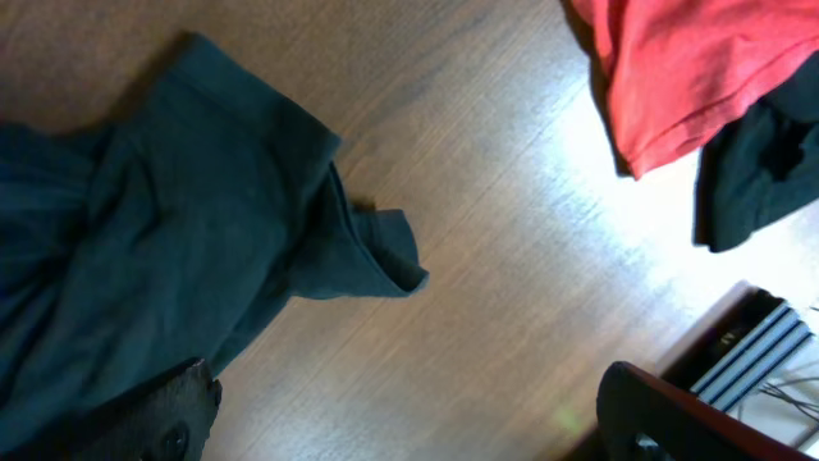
If I flick the cloth seen at (181, 222) sideways toward whichever left-or-right border of the image is closest, does it go right or left? -> left
In the picture, is moving to the garment seen at (760, 155) from the centre a move away from or towards the left edge? -> away from
